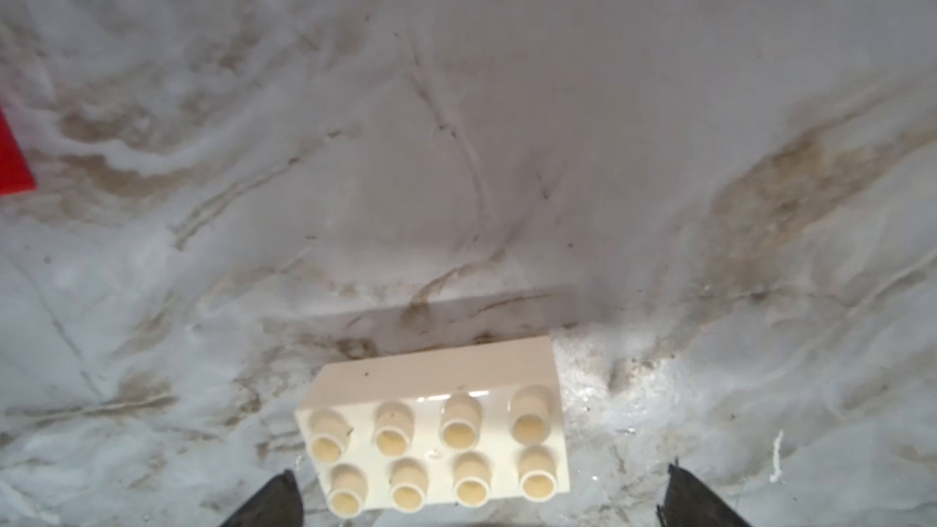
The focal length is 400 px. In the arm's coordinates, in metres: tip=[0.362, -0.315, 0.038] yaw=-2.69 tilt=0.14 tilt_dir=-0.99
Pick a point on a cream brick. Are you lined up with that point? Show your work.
Cream brick: at (433, 432)
Spot straight below the gripper: (482, 483)
Offset right in the image ~ -0.012 m
Offset up in the image ~ 0.012 m
Image right, in the arm's axes = (cos(yaw), sin(yaw)) = (cos(-2.69), sin(-2.69)) = (-0.900, -0.436)
Image up, in the arm's axes = (-sin(yaw), cos(yaw)) = (0.436, -0.900)
Move = offset right * image right + offset up * image up = -0.012 * (-0.900, -0.436) + 0.012 * (0.436, -0.900) = (0.016, -0.006) m
Target = tip + move = (0.362, -0.315) + (0.016, -0.006) = (0.378, -0.321) m
Distance to move = sqrt(0.016**2 + (-0.006)**2) = 0.017 m
Lined up (within 0.02 m)? 0.017 < 0.02, so yes
